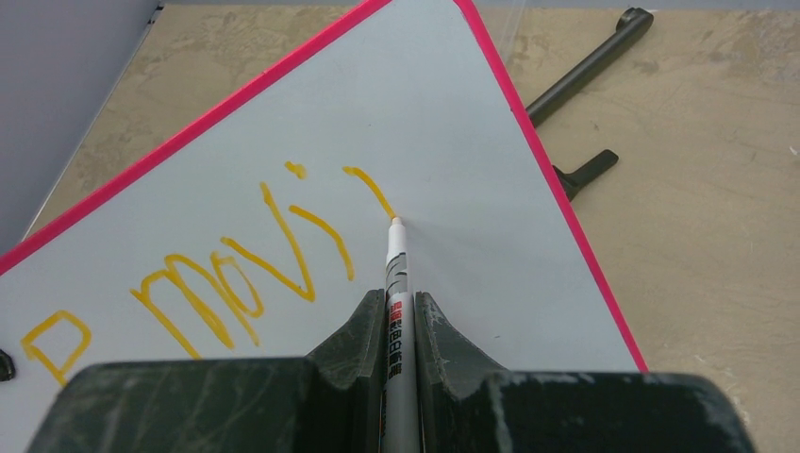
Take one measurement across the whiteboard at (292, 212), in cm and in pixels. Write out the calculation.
True span ~ 22.9 cm
Edges: (14, 249), (555, 178)
Span in the image = sqrt((555 - 14)**2 + (249 - 178)**2) = 546 px
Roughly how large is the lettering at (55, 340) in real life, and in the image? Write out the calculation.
True span ~ 2.1 cm
Edges: (37, 325), (77, 358)
Span in the image = sqrt((77 - 37)**2 + (358 - 325)**2) = 52 px
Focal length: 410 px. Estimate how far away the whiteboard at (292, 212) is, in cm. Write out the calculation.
Distance = focal length * true span / span in the image = 410 * 22.9 / 546 = 17.2 cm
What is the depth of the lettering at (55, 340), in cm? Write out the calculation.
Distance = focal length * true span / span in the image = 410 * 2.1 / 52 = 16.6 cm
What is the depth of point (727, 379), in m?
0.283
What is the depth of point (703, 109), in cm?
35.2
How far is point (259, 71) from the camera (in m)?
0.531
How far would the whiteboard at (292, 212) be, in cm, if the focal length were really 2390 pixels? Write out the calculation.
Distance = focal length * true span / span in the image = 2390 * 22.9 / 546 = 100.2 cm
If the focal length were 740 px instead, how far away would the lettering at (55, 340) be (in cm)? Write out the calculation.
Distance = focal length * true span / span in the image = 740 * 2.1 / 52 = 29.9 cm
